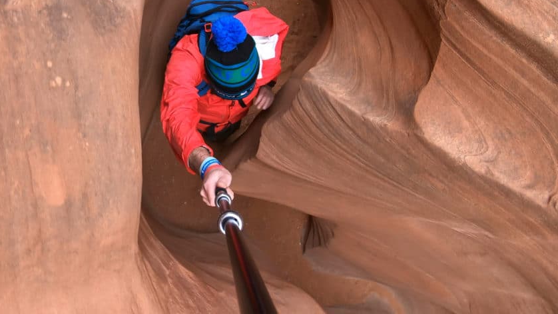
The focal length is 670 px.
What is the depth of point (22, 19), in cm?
202.4
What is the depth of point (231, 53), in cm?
244.6
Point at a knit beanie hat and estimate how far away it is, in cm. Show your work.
Location: (232, 59)
Opposite edges: (226, 16), (236, 99)
Size in the image = sqrt((236 - 226)^2 + (99 - 16)^2) = 84 px
Real size: about 30.8 cm
Depth = focal length * real size / size in the image = 670 * 30.8 / 84 = 245.7 cm
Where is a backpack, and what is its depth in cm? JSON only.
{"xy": [206, 14], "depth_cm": 267.6}
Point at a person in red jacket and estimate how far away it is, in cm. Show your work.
Location: (219, 88)
Opposite edges: (185, 166), (254, 9)
Size in the image = sqrt((254 - 185)^2 + (166 - 9)^2) = 171 px
Real size: about 66.3 cm
Depth = focal length * real size / size in the image = 670 * 66.3 / 171 = 259.8 cm
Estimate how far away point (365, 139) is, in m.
2.591
